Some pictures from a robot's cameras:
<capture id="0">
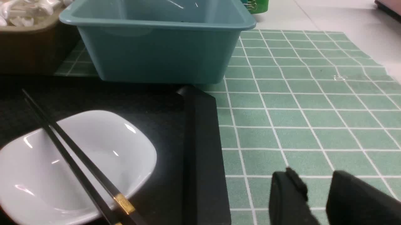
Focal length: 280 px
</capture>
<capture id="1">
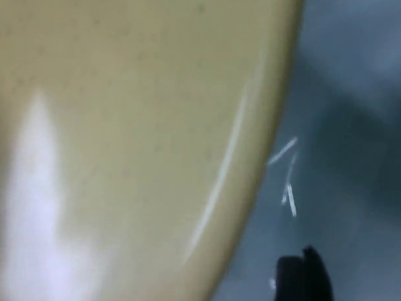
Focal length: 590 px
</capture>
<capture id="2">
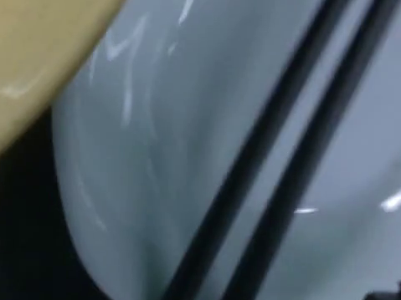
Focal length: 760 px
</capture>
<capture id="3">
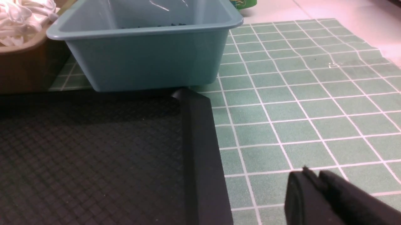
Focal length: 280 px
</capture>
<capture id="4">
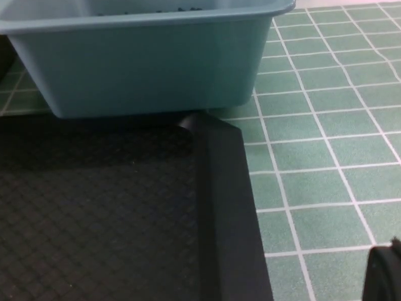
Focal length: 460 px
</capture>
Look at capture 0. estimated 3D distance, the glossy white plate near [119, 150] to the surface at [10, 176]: 9.2 centimetres
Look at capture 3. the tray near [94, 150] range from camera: 31.7 centimetres
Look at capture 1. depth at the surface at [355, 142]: 14.3 centimetres
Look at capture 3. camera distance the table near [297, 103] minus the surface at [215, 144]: 10.4 centimetres
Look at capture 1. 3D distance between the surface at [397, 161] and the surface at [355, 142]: 1.1 centimetres
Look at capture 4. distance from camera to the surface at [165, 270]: 27.7 centimetres
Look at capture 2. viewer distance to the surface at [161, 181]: 20.3 centimetres
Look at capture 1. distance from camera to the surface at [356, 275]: 15.5 centimetres
